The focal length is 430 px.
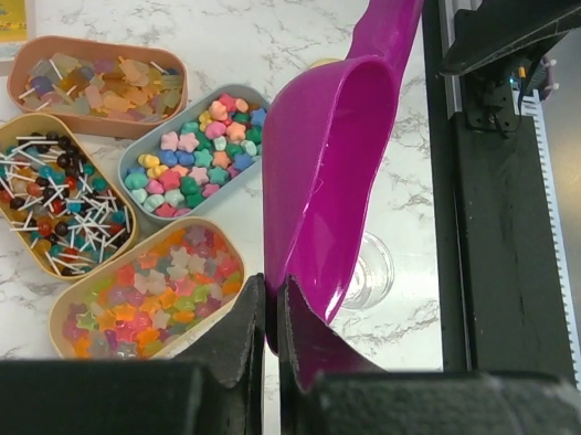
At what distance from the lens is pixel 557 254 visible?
53.8cm

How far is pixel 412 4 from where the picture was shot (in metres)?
0.198

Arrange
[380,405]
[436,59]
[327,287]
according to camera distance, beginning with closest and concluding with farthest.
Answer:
1. [380,405]
2. [327,287]
3. [436,59]

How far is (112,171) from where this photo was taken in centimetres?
48.9

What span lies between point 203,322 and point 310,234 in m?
0.272

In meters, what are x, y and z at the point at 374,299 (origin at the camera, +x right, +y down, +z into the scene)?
(0.094, 0.092, 0.486)

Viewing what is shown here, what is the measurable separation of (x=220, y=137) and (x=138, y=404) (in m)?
0.479

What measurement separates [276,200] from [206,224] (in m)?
0.317

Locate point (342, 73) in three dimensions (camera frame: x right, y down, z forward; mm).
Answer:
(18, -50, 152)

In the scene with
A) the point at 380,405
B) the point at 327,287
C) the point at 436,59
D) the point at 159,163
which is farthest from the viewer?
the point at 436,59

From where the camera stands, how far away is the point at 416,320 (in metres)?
0.486

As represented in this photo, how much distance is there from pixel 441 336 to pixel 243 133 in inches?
12.60

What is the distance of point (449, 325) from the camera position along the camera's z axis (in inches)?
19.40

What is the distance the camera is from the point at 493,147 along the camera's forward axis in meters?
0.579

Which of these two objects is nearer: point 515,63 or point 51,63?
point 51,63

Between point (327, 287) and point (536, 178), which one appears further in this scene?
point (536, 178)

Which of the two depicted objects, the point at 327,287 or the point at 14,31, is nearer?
the point at 327,287

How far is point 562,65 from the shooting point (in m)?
0.653

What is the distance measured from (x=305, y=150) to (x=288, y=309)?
0.058 m

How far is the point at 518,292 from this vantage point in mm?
512

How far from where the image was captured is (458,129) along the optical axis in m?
0.580

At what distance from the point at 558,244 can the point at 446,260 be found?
0.492 feet

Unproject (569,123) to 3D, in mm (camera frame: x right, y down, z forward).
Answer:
(389, -132, 616)
